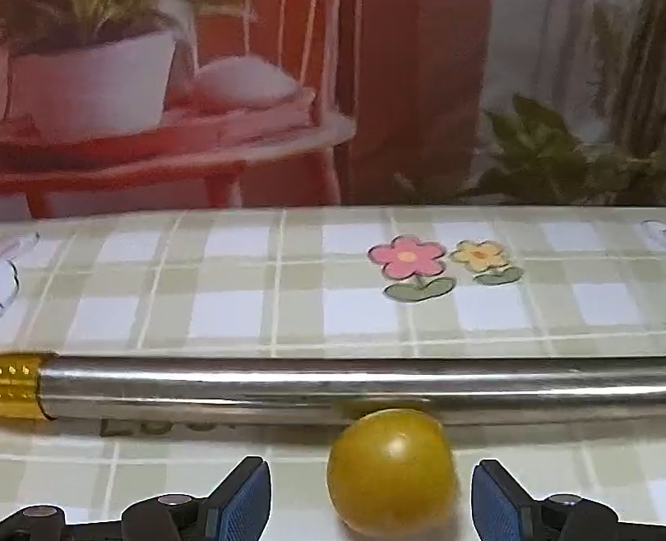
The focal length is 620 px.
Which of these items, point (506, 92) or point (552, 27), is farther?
point (506, 92)

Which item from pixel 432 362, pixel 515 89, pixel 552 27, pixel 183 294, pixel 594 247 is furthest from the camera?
pixel 515 89

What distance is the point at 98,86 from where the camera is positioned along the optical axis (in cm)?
46.6

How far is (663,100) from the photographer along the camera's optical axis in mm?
525

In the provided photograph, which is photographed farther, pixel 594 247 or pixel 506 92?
pixel 506 92

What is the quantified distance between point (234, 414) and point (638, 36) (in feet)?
1.60

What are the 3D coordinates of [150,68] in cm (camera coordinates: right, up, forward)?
(-14.8, 16.5, 46.6)

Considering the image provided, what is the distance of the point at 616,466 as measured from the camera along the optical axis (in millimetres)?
218

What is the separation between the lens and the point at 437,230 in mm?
346

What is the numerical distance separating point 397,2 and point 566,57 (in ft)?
0.53

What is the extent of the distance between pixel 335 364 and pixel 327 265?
10.0cm

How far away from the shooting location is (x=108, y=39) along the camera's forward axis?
1.450ft

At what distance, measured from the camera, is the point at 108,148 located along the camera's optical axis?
0.50m

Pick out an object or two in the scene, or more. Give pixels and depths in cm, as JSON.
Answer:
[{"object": "yellow plum", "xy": [391, 473], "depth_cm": 18.2}, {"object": "steel rod", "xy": [462, 382], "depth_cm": 22.4}]

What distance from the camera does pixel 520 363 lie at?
22.8cm

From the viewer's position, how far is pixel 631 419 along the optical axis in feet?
0.77

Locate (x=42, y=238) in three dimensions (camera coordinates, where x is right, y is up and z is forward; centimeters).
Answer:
(-18.0, 2.2, 35.1)

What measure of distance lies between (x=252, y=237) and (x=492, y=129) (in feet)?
0.98
